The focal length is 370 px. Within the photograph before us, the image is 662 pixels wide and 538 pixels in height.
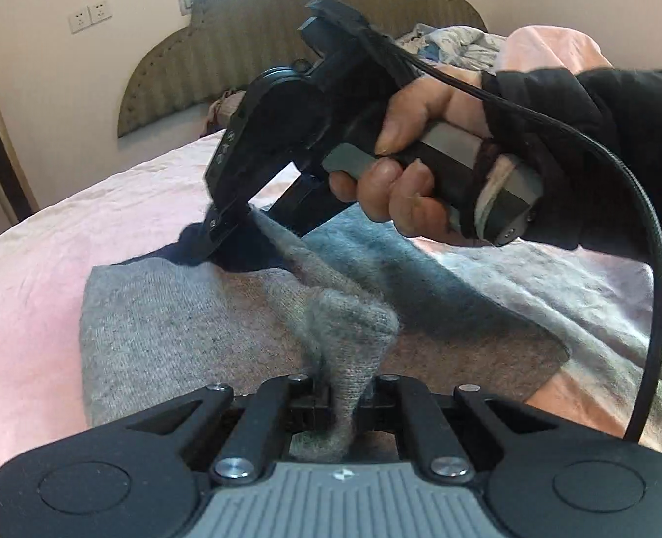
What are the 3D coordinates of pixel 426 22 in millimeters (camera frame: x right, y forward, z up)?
(486, 1563, 1287)

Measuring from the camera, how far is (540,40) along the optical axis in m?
0.57

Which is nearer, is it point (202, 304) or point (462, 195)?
point (462, 195)

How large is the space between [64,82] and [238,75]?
0.71 metres

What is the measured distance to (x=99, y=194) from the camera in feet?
1.76

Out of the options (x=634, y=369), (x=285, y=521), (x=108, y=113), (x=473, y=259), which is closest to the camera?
(x=285, y=521)

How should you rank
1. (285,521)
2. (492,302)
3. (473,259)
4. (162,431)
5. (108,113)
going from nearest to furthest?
(285,521) → (162,431) → (492,302) → (473,259) → (108,113)

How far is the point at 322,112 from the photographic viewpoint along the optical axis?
0.18 meters

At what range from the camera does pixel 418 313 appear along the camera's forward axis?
19.6cm

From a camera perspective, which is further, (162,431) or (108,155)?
(108,155)

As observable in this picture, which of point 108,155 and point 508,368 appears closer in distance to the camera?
point 508,368

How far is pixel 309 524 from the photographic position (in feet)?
0.15

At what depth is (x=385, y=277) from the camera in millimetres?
223

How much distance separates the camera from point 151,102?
117.8 cm

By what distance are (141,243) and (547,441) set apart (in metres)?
0.39

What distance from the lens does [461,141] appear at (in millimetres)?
153

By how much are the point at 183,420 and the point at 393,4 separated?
1.93 meters

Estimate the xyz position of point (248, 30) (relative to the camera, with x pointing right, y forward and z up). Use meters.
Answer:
(-0.337, 1.221, 0.953)

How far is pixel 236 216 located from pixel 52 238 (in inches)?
16.67

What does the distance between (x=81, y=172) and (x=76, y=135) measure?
14.7 centimetres

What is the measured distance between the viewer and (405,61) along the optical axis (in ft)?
0.53

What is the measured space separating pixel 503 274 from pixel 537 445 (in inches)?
6.78

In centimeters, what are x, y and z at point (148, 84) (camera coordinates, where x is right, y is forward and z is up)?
(-69.4, 113.7, 69.5)
